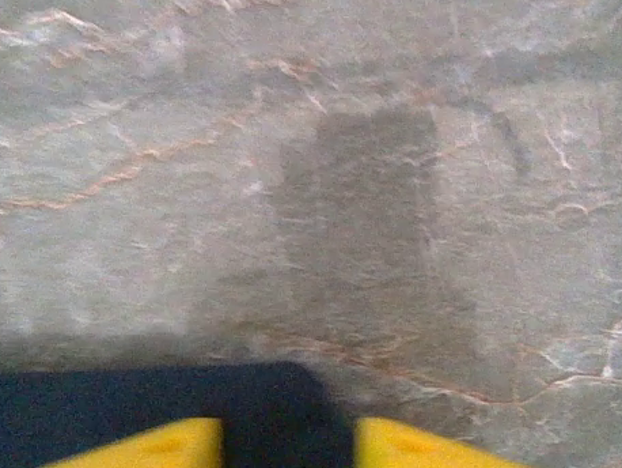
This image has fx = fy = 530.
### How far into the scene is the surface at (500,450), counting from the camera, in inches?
about 3.9 inches

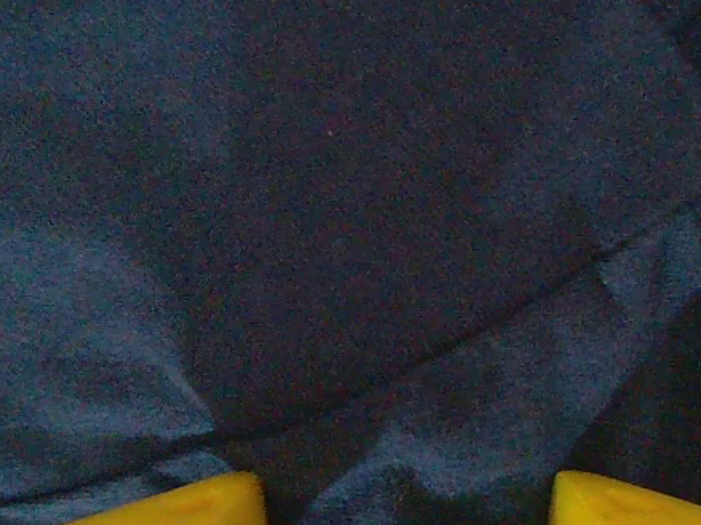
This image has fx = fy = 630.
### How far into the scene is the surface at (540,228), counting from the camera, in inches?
about 3.1 inches

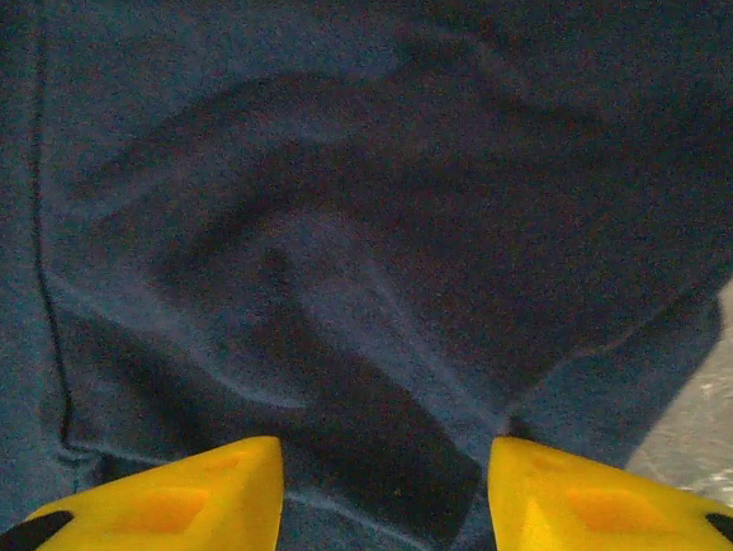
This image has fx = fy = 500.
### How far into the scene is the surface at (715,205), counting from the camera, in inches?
about 3.6 inches

